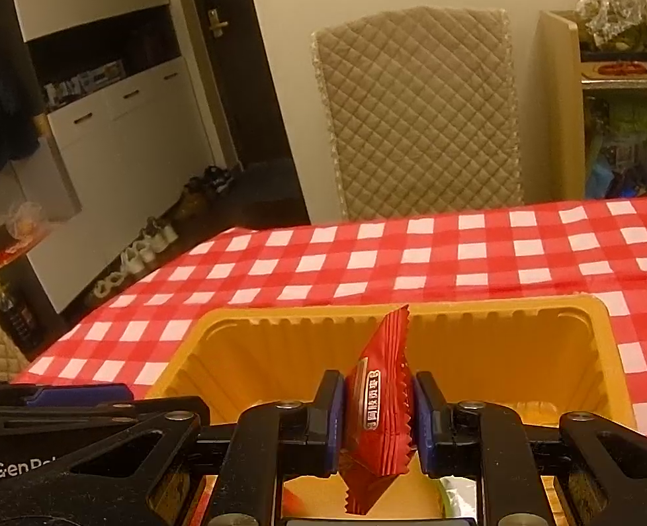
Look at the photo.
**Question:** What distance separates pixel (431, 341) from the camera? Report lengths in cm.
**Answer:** 29.5

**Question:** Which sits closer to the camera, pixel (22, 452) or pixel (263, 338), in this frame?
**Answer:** pixel (22, 452)

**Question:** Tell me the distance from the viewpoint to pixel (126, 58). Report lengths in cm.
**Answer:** 257.8

